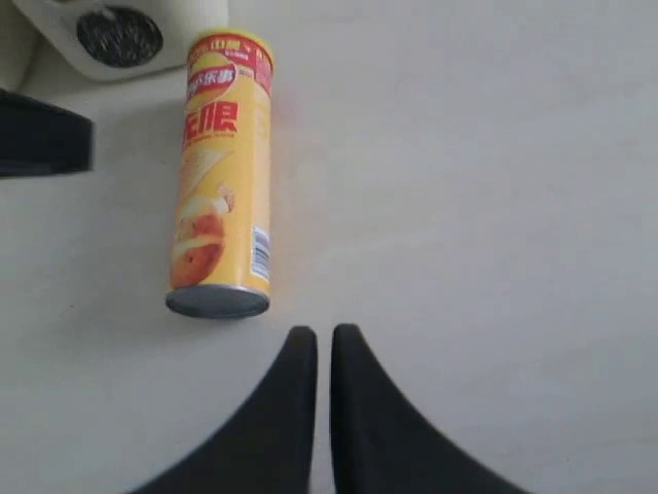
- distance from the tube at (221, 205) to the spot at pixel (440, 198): 16.2 cm
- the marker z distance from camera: not visible
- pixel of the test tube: not visible
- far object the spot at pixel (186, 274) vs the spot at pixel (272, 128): the spot at pixel (272, 128)
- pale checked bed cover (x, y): not in the image
